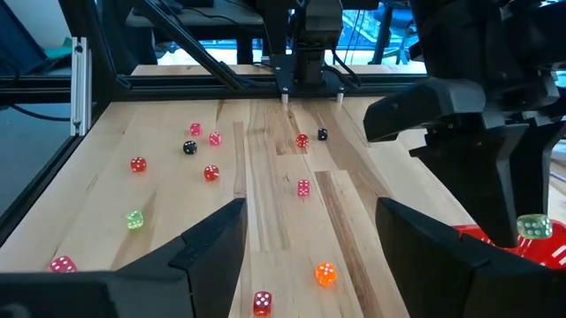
Tell me how far into the scene the point at (217, 162) sits, measured from the camera. Use inches. No need to be exact. Reply in plain English.

That's 15 in.

how far between the point at (25, 223) and the table at (283, 230)
Use inches. No need to be exact. Reply in plain English.

Around 10 in, point to point.

What's the camera depth reading for the table at (283, 230)? Use inches. No need to be exact. Reply in plain English.

It's about 12 in away.

I need to know if the point at (306, 123) is closer than 8.8 in to the camera. Reply YES or NO.

NO

If you measured straight from the point at (242, 144) to the point at (27, 87) with a ruler, what would you get? Use inches. No need to be exact. Reply in plain English.

My estimate is 16 in.

How far away from the viewer does the point at (150, 175) sit? Use inches. No need to be exact. Reply in plain English.

14 in from the camera.

What is the distance between the camera and the point at (27, 87)? Use inches. No need to be exact. Reply in plain English.

It's 19 in away.

